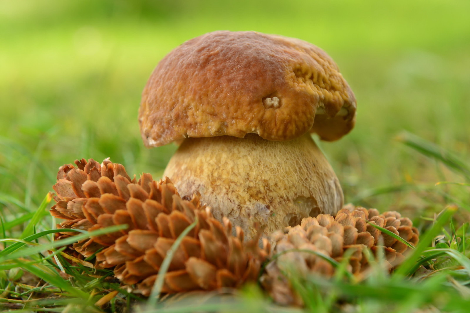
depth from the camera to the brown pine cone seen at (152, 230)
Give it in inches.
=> 8.5 in
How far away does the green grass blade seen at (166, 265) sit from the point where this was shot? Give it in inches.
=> 7.7 in
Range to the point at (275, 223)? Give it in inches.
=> 10.1 in
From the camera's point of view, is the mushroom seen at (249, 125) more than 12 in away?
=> no
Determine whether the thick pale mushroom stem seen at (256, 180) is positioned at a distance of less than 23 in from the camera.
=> yes
